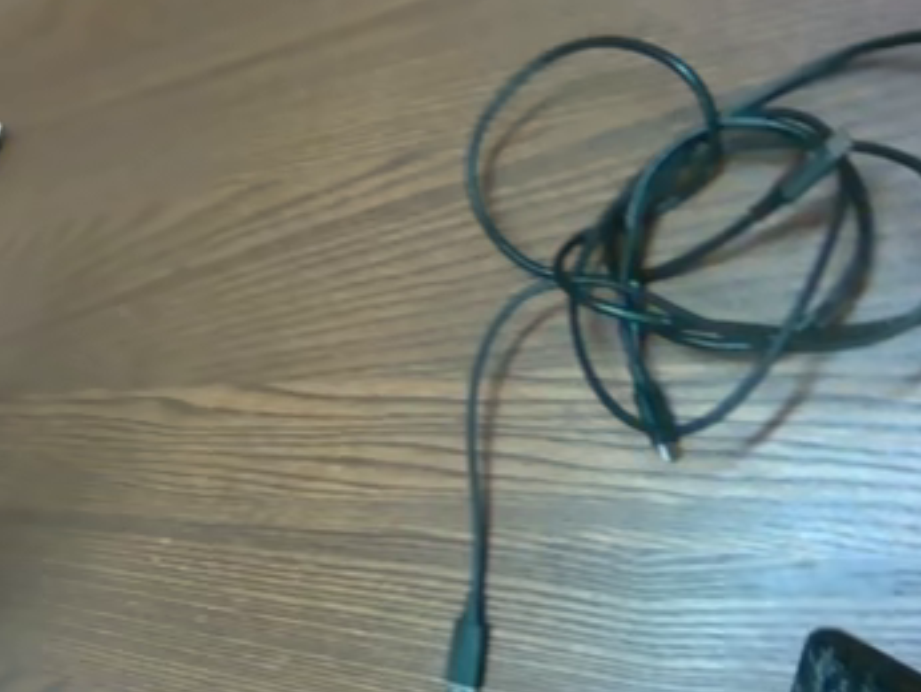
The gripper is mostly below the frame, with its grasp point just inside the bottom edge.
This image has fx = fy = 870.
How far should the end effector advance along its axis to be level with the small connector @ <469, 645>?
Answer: Around 0.201 meters
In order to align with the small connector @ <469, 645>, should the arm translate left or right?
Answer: Right
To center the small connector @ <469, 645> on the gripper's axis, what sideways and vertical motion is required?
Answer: Right: 0.037 meters; down: 0.185 meters
